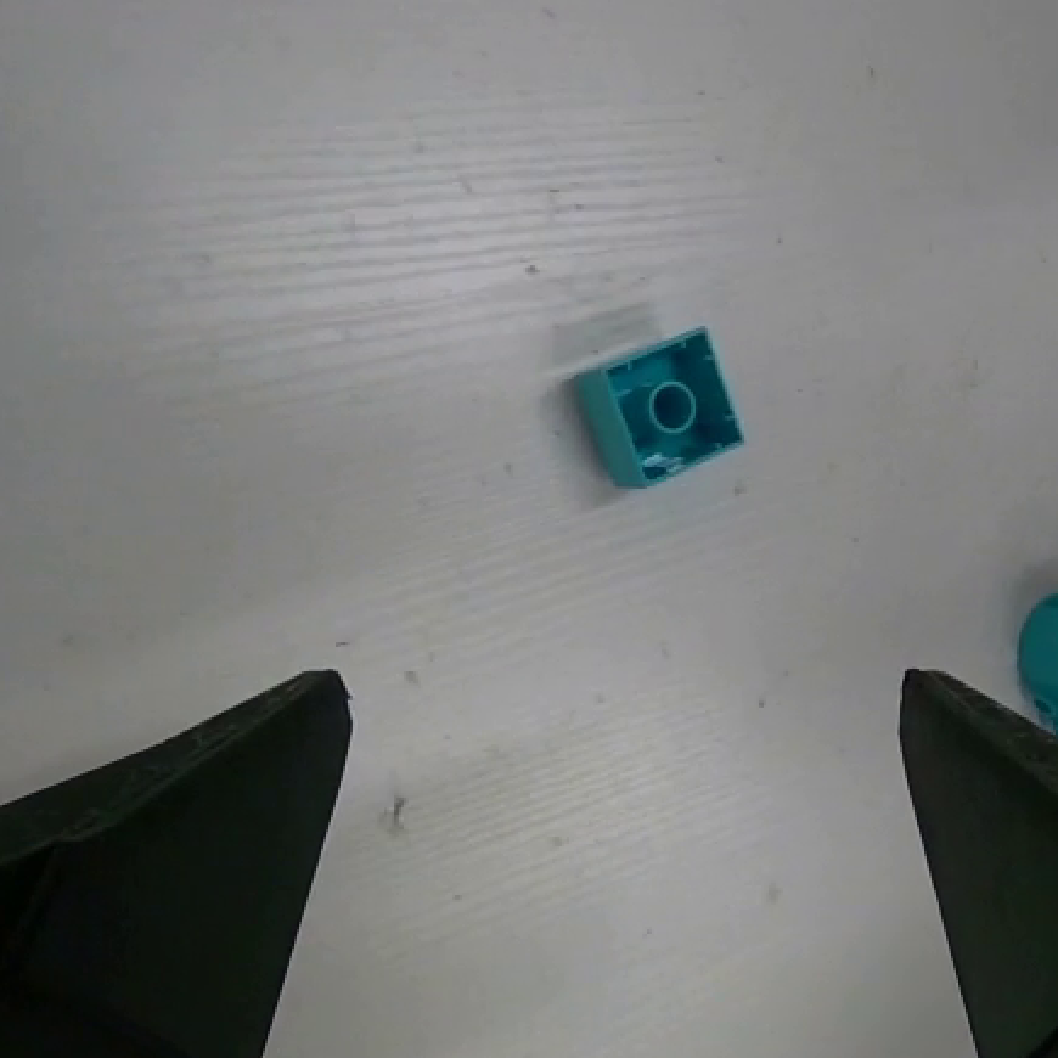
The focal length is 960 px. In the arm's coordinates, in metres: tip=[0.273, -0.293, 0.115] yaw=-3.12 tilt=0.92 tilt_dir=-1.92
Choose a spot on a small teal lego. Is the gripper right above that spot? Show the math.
Small teal lego: pixel (660, 414)
Where the gripper would land: (459, 633)
Error right in the image ≈ 0.049 m
Error up in the image ≈ 0.055 m
Image right, in the arm's axes = (cos(yaw), sin(yaw)) = (cos(-3.12), sin(-3.12)) = (-1.000, -0.022)
Image up, in the arm's axes = (-sin(yaw), cos(yaw)) = (0.022, -1.000)
Move = error right * image right + error up * image up = 0.049 * (-1.000, -0.022) + 0.055 * (0.022, -1.000) = (-0.048, -0.056) m
Goal = tip + move = (0.273, -0.293) + (-0.048, -0.056) = (0.225, -0.349) m
Distance to move = sqrt((-0.048)^2 + (-0.056)^2) = 0.074 m
Lined up (within 0.02 m)? 0.074 >= 0.02, so no
